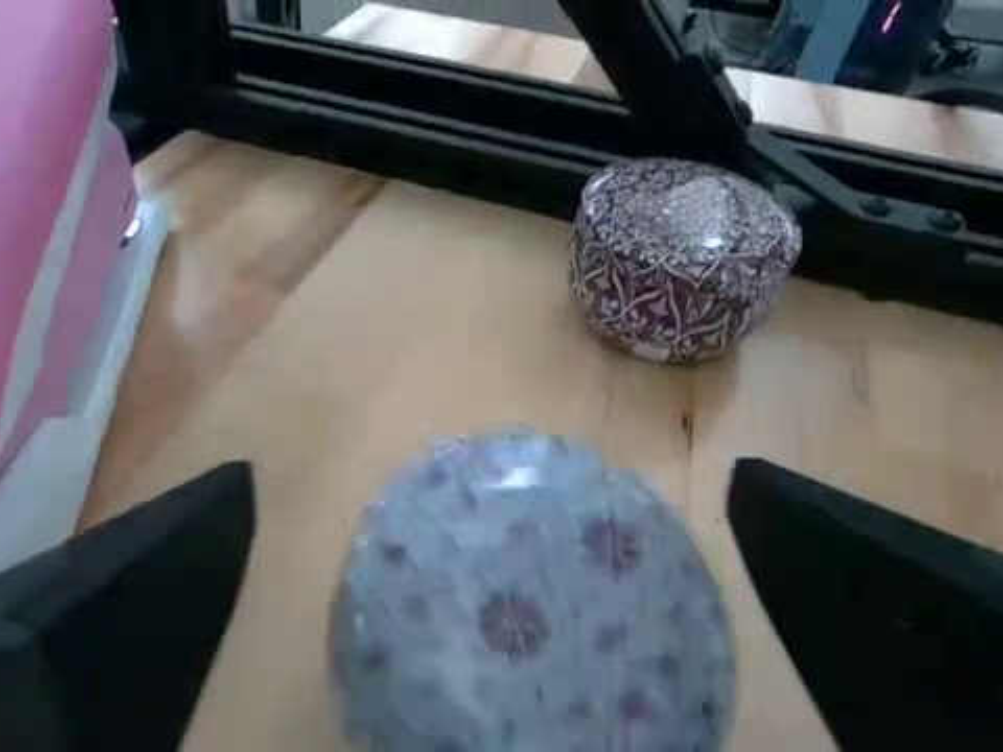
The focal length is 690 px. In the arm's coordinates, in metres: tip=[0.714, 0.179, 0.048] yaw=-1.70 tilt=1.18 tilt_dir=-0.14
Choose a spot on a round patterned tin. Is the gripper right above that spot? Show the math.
Round patterned tin: pixel (529, 606)
Where the gripper would land: (498, 489)
Error right in the picture ≈ 0.002 m
Error up in the picture ≈ -0.023 m
Picture right, in the arm's axes = (cos(yaw), sin(yaw)) = (cos(-1.70), sin(-1.70)) = (-0.129, -0.992)
Picture up, in the arm's axes = (-sin(yaw), cos(yaw)) = (0.992, -0.129)
Move = error right * picture right + error up * picture up = 0.002 * (-0.129, -0.992) + (-0.023) * (0.992, -0.129) = (-0.023, 0.001) m
Target = tip + move = (0.714, 0.179) + (-0.023, 0.001) = (0.691, 0.180) m
Length of the move = sqrt((-0.023)^2 + 0.001^2) = 0.023 m
Lined up (within 0.02 m)? 0.023 >= 0.02, so no
